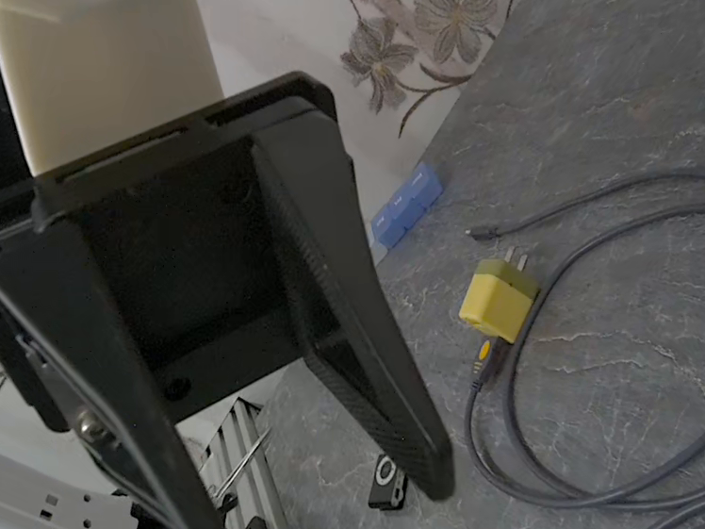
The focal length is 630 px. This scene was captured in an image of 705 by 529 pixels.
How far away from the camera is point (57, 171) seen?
14.2cm

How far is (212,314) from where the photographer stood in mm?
159

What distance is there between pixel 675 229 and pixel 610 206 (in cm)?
5.9

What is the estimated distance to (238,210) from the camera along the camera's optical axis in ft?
0.49

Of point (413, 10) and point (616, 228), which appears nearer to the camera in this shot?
point (616, 228)

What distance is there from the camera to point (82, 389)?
11.8 centimetres

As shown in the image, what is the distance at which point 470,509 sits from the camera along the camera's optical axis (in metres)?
0.43

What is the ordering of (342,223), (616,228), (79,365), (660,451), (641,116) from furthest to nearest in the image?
(641,116) > (616,228) > (660,451) > (342,223) > (79,365)

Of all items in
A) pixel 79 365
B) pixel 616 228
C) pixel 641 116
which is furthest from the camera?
pixel 641 116

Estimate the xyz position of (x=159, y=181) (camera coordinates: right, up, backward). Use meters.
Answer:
(-0.042, 0.017, -0.135)

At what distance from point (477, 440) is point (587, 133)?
9.49 inches

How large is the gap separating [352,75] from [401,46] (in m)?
0.07

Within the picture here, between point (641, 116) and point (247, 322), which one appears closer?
point (247, 322)

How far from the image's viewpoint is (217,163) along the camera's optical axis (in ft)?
0.46

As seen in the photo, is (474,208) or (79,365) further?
(474,208)

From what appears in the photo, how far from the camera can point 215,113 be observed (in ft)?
0.50

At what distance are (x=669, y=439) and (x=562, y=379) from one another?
8.3 centimetres

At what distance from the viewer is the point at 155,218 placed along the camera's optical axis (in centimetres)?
13.9

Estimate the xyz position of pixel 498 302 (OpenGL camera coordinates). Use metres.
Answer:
(0.098, -0.025, -0.455)

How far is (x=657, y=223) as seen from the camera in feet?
1.39

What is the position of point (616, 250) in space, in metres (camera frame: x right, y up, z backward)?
(0.170, 0.008, -0.438)

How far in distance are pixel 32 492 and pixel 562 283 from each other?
39.4cm
